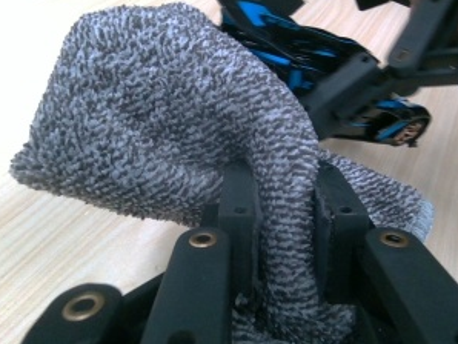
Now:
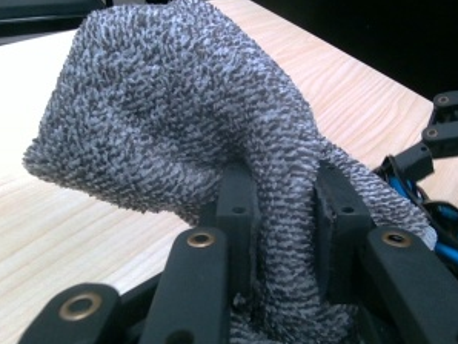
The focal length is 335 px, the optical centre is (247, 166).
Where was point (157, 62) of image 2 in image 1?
moved
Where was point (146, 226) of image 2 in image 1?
hidden
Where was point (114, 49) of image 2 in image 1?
moved
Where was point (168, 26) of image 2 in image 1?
moved
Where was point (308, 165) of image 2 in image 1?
moved
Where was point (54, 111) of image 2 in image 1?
moved
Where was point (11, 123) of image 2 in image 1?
out of view
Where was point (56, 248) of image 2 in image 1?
out of view
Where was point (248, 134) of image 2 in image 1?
moved
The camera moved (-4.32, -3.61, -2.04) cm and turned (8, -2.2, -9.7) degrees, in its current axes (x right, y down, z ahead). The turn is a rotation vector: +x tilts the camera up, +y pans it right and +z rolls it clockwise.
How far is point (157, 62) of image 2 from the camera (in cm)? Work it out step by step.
Match in image 1: it moved, so can't triangulate
Depth ~ 9.0 cm
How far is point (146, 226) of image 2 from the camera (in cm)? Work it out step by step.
Match in image 1: hidden, so can't triangulate
Depth ~ 24.2 cm
